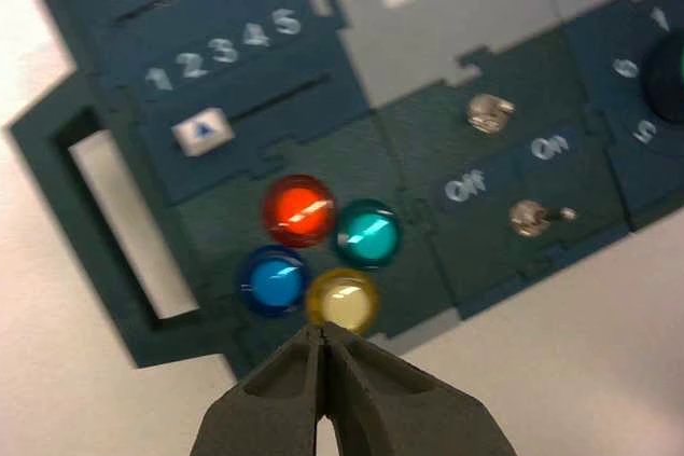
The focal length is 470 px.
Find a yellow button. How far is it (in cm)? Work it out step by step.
Position in the image: (343, 299)
Opposite edges: (307, 290), (378, 306)
Size in pixels = √((378 − 307)² + (306 − 290)²) = 73 px
Real size ≈ 3.4 cm
Distance from the camera = focal length × real size ÷ size in pixels = 470 × 3.4 ÷ 73 = 21.9 cm
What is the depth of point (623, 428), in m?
0.346
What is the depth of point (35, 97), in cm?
25.7
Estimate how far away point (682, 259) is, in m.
0.334
